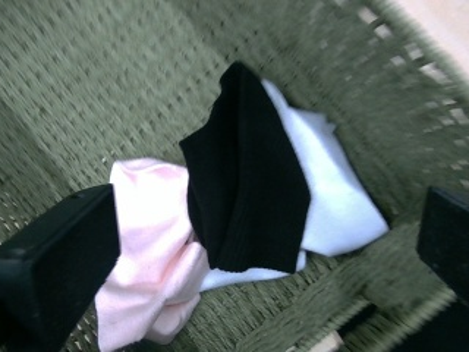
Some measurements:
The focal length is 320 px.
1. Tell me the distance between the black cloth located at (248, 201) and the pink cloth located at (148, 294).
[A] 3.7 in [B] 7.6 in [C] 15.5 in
A
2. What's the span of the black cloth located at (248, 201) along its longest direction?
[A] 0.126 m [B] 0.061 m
A
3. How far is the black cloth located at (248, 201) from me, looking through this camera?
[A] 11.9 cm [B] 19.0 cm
B
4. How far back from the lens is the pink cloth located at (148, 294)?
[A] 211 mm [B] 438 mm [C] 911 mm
A
